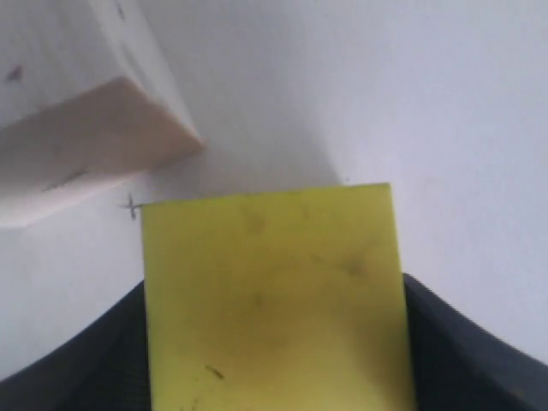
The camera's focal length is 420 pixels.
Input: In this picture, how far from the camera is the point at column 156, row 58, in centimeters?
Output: about 14.3cm
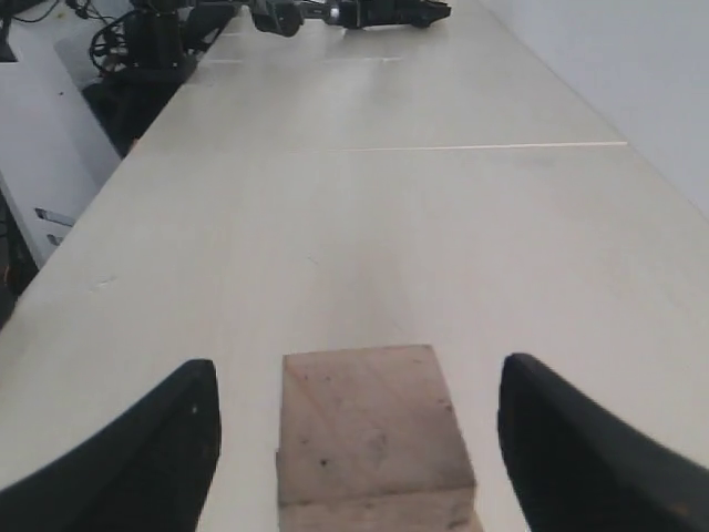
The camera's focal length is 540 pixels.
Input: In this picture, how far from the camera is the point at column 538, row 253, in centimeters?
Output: about 53.9cm
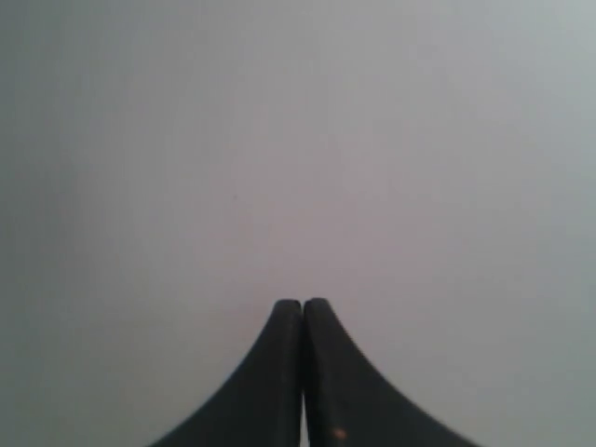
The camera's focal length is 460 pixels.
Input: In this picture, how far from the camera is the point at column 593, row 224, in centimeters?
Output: about 28.1cm
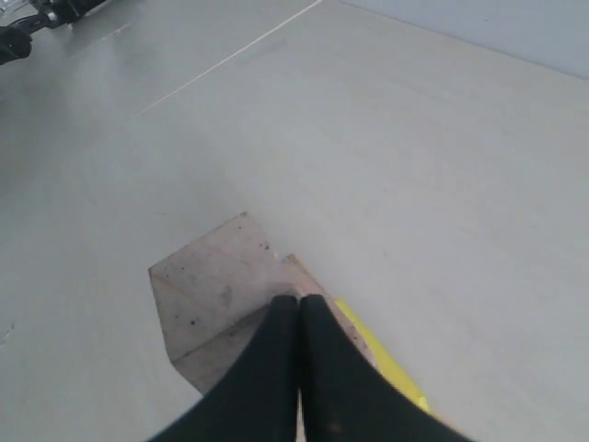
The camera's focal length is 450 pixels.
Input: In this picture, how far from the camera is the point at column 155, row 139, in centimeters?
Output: about 65.0cm
